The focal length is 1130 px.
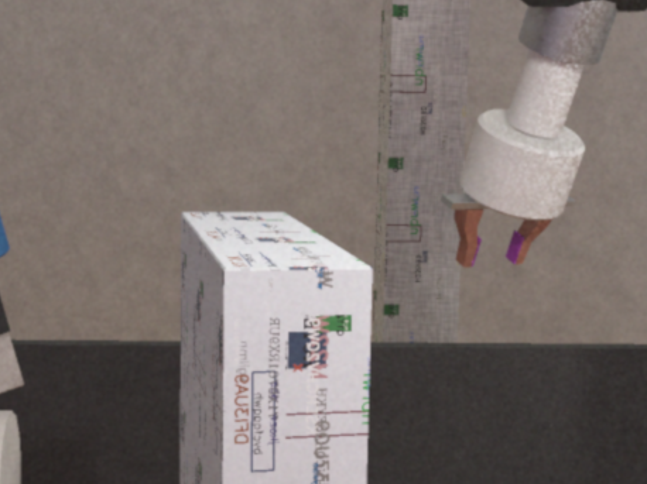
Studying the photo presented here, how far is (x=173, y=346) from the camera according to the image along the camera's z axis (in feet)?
3.481

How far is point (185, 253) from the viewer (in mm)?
580

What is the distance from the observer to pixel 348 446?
44.0cm

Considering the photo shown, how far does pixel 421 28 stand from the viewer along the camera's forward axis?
1728mm

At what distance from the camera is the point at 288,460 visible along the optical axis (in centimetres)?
43.6

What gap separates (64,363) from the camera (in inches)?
41.61
